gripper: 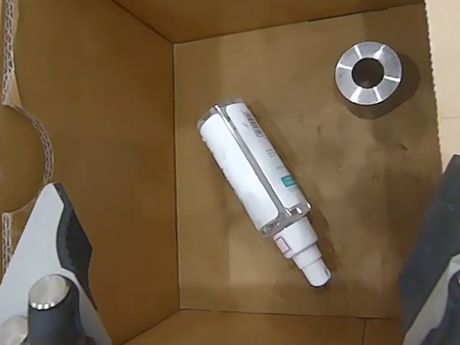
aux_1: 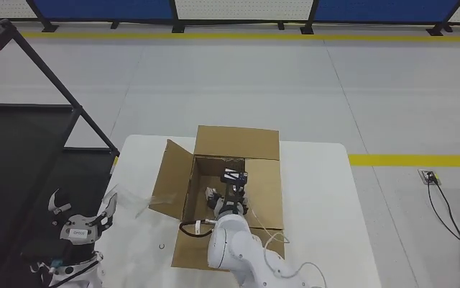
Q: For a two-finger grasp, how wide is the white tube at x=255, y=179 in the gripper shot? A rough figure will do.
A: 0.04 m
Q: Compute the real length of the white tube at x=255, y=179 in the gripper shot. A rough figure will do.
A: 0.14 m
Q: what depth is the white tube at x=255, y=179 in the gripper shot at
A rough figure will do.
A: 0.26 m
